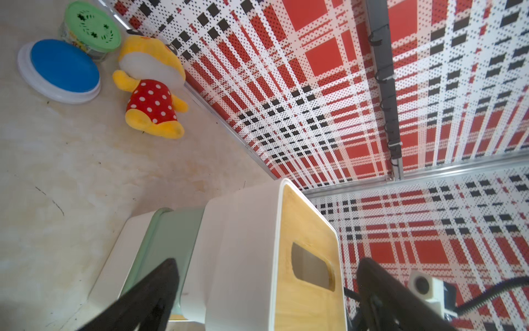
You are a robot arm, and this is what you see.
Question: Tell me the sideways distance I'd have to cover to line up with the blue disc. Report lengths in metres.
Answer: 0.304 m left

Question: What is the Euclidean distance from the gripper fingertips to the yellow plush toy? Report lengths in metres.
Answer: 0.405 m

Question: Tell me the along-axis distance from the gripper's tips to the blue disc. Report lengths in metres.
Answer: 0.248 m

